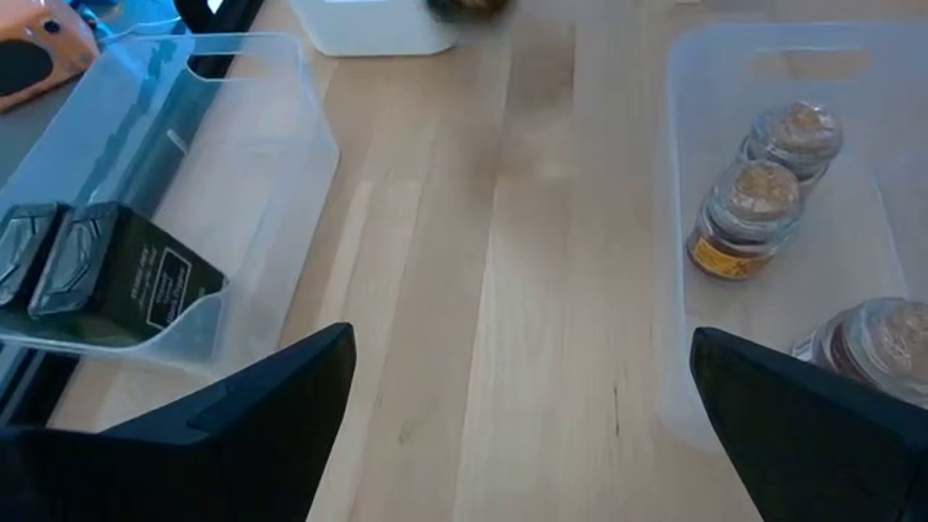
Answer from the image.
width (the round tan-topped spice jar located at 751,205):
4.1 cm
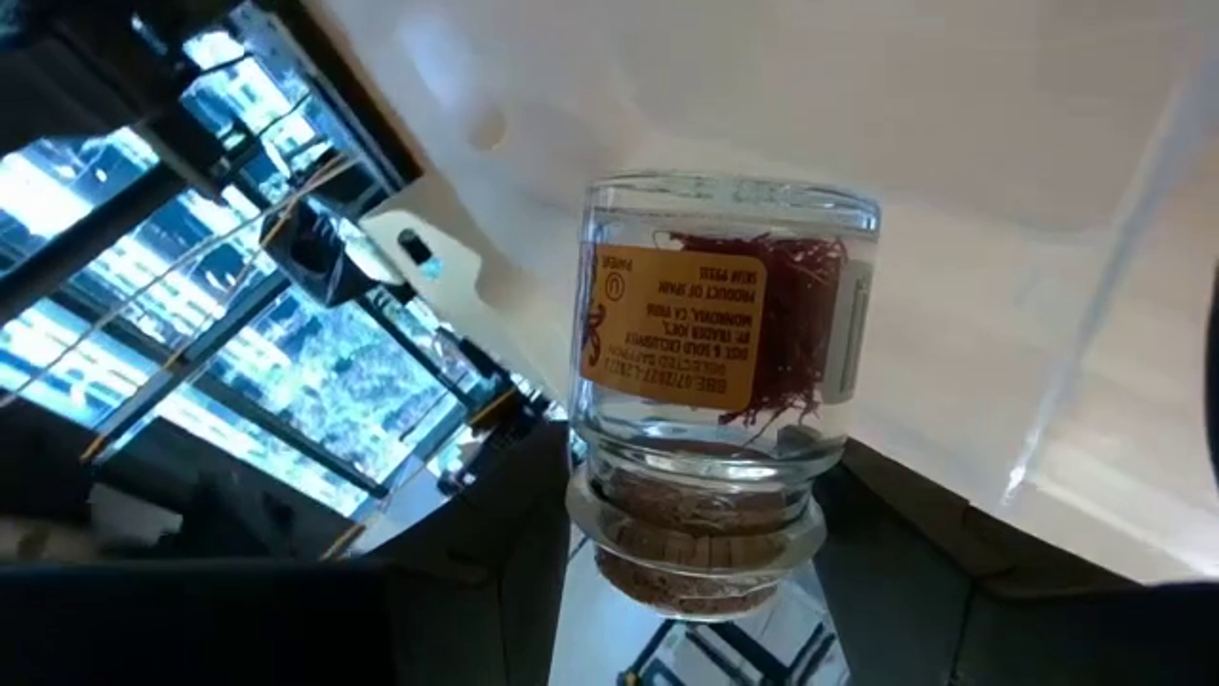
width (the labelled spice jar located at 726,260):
3.5 cm
